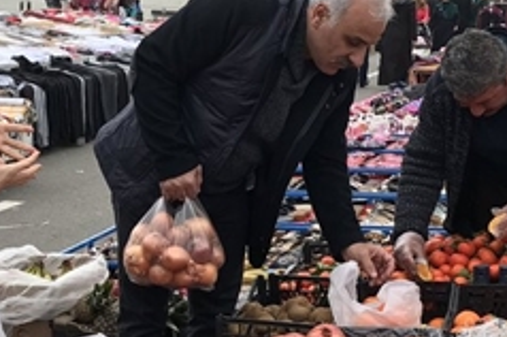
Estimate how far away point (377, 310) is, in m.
3.869
